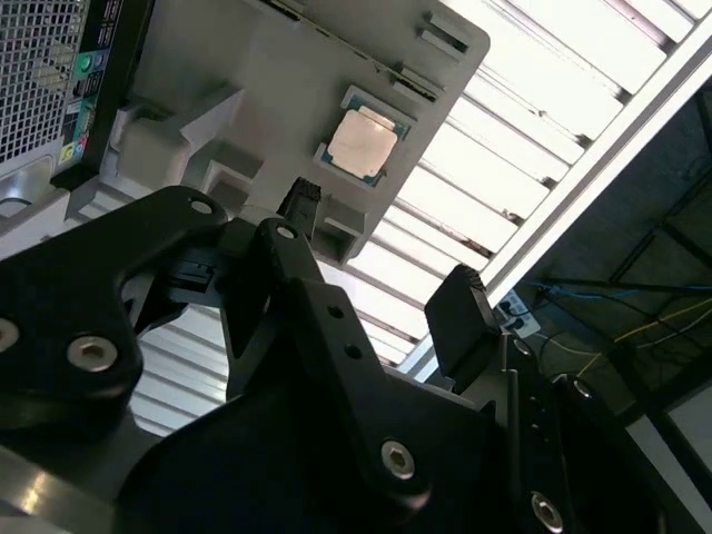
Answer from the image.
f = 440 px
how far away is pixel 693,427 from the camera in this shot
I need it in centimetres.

Close to 113.6 cm.

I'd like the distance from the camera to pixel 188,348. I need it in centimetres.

Looks like 47.1 cm.

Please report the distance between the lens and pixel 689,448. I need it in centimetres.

Roughly 109.8 cm.

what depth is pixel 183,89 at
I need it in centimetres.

Approximately 32.7 cm.

